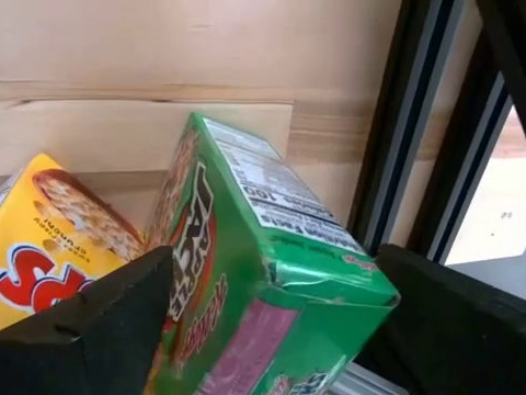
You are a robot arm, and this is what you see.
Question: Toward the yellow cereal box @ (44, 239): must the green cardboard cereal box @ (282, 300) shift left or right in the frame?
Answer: Left.

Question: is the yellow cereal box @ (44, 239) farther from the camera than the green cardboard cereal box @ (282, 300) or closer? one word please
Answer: Farther.

